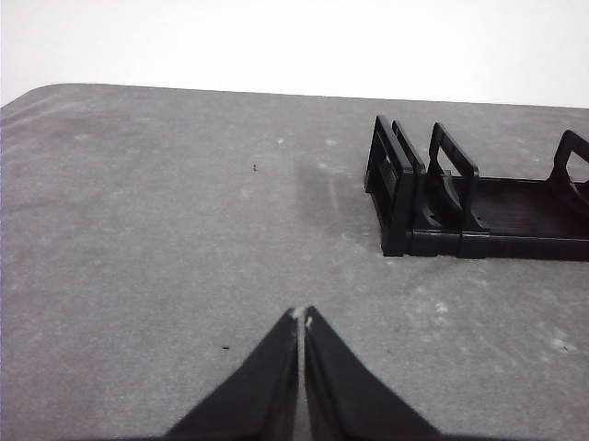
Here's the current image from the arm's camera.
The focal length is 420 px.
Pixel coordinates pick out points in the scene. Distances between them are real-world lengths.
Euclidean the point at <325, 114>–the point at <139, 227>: 37 cm.
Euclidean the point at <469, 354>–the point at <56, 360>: 25 cm.
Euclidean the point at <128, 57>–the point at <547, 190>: 63 cm.
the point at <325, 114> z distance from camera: 63 cm.
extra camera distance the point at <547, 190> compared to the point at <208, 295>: 14 cm.
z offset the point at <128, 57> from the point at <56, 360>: 43 cm.
